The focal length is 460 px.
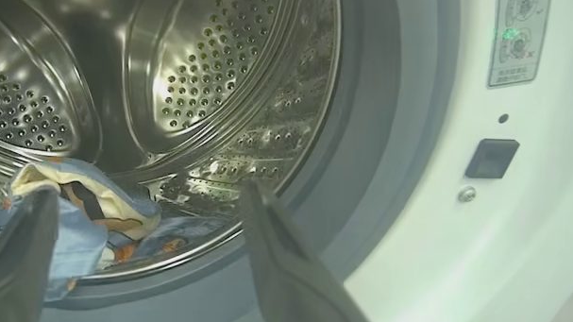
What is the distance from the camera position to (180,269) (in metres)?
0.32

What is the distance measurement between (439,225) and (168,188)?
0.35 meters

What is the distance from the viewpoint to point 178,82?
54.8cm

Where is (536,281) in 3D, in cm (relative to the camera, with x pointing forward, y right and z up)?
(30.7, 14.0, -6.9)

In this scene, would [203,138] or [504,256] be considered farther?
[203,138]

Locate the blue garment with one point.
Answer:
[77,216]

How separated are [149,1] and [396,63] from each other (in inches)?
13.64

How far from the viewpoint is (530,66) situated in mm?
243

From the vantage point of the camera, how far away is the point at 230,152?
1.899 ft

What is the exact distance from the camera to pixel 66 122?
0.52 m

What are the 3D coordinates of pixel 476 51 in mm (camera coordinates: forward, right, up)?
(227, 81, 48)

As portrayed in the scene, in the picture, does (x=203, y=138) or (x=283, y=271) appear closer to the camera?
(x=283, y=271)

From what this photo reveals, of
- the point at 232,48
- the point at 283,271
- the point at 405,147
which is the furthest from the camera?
the point at 232,48

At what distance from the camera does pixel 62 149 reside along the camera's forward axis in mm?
532

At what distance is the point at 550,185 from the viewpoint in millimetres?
275

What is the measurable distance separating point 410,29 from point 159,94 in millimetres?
395

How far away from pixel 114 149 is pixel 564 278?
45.8 centimetres

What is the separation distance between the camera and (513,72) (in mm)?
242
